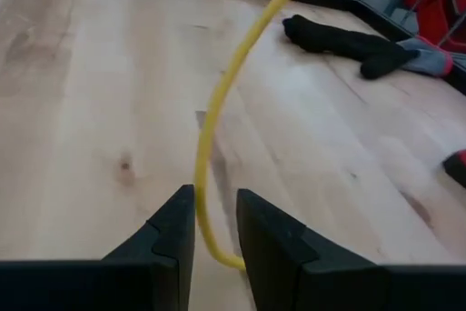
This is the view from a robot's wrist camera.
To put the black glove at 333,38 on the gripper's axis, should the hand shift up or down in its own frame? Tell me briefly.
It's up in the gripper's frame.
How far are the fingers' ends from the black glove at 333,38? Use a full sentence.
The distance separating the black glove at 333,38 from the fingertips is 13 inches.
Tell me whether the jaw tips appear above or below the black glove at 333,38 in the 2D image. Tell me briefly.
The jaw tips appear below the black glove at 333,38 in the 2D image.
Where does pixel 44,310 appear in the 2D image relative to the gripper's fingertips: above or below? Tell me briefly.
In the 2D image, pixel 44,310 is below the gripper's fingertips.
